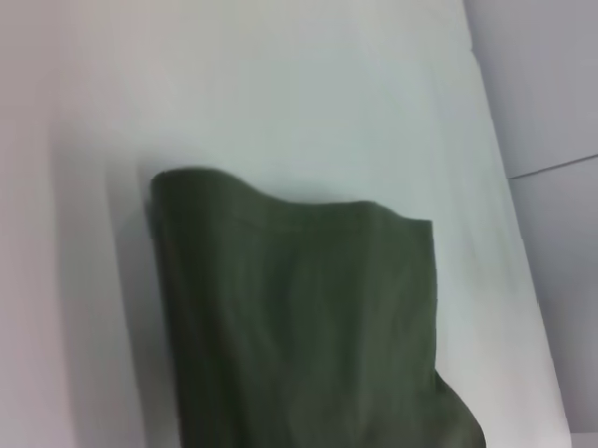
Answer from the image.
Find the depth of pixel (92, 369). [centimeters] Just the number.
21.1
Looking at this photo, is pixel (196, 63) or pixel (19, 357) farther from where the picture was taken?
pixel (196, 63)
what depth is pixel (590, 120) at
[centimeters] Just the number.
78.3
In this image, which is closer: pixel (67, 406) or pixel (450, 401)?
pixel (67, 406)
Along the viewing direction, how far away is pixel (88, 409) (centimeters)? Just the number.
20.6
